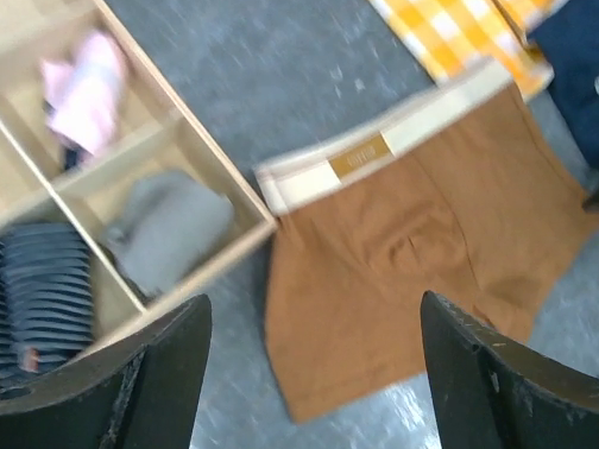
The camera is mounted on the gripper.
Input: Pushed sideways the short way to the frame's border, which border does the pink cloth located at column 82, row 90 hit, right or left?
Output: Left
Input: To tow the pink cloth located at column 82, row 90 further from the centre of the photo, which side of it should the rope be tied to, right or left?
Output: Left
